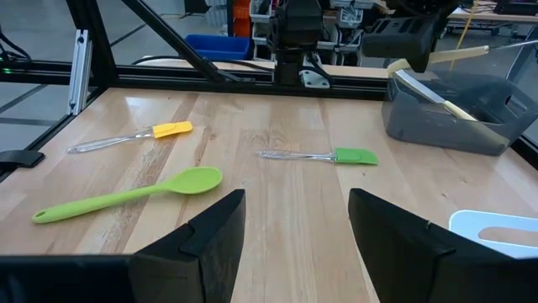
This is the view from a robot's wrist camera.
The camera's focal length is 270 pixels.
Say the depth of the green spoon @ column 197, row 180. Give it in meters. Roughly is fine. about 0.33 m
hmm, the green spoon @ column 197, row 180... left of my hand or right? left
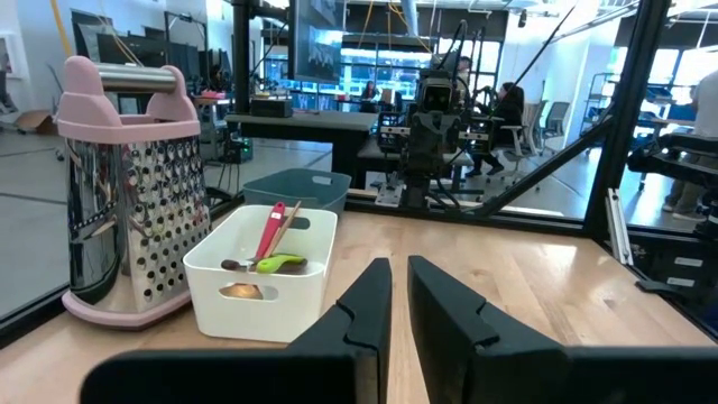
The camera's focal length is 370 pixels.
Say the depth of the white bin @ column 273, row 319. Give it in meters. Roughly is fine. about 0.35 m
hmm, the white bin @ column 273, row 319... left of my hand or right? left
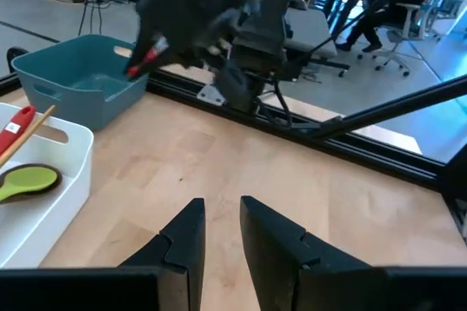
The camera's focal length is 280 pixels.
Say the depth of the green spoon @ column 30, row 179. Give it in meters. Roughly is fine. about 0.30 m
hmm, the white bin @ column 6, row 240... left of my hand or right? left
